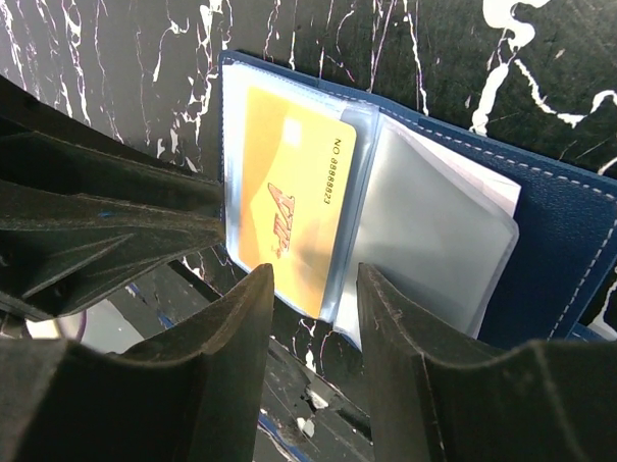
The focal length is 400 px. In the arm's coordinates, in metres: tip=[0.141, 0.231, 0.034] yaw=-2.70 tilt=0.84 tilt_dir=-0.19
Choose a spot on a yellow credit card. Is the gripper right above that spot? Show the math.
Yellow credit card: at (293, 202)
Where the gripper would land: (331, 264)
Gap right in the image ~ -0.020 m
Gap up in the image ~ 0.021 m
Image right, in the arm's axes = (cos(yaw), sin(yaw)) = (cos(-2.70), sin(-2.70)) = (-0.904, -0.427)
Image up, in the arm's axes = (-sin(yaw), cos(yaw)) = (0.427, -0.904)
Move = gap right * image right + gap up * image up = -0.020 * (-0.904, -0.427) + 0.021 * (0.427, -0.904) = (0.027, -0.010) m
Target = tip + move = (0.141, 0.231) + (0.027, -0.010) = (0.168, 0.221) m
Length of the move = sqrt(0.027**2 + (-0.010)**2) = 0.029 m
Lined up (within 0.02 m)? 0.029 >= 0.02, so no
